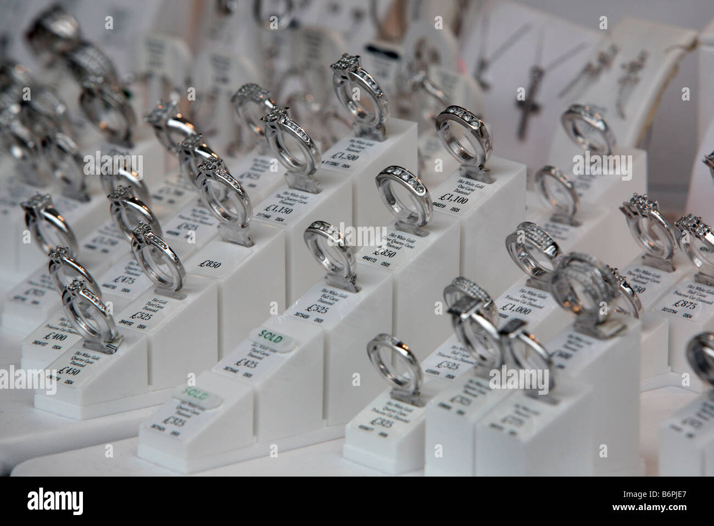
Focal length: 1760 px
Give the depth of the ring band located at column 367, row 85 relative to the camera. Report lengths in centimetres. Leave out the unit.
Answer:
48.7
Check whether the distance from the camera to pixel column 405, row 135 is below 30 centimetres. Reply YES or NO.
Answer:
NO
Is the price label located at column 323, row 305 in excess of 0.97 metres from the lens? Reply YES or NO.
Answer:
NO
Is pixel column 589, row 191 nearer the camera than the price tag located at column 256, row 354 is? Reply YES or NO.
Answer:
NO
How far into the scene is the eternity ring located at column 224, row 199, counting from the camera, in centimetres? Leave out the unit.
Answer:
49.5
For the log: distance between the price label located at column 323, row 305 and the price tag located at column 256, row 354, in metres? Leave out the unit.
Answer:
0.022
